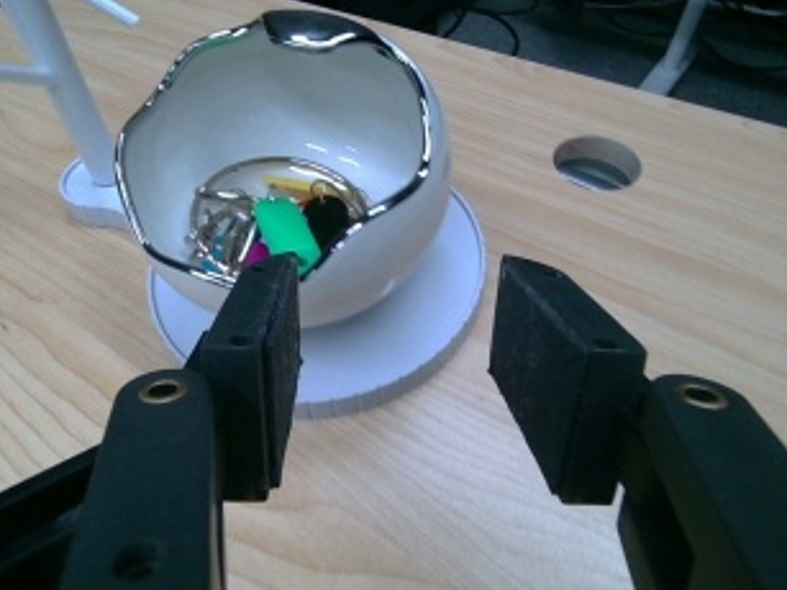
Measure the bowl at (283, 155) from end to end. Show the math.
Physical span ≈ 12.4 cm
Endpoints: (191, 298), (388, 42)
Apparent span = √((388 - 191)² + (298 - 42)²) = 323 px
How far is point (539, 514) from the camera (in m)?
0.209
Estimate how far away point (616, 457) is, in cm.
7.6
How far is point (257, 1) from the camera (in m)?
0.490
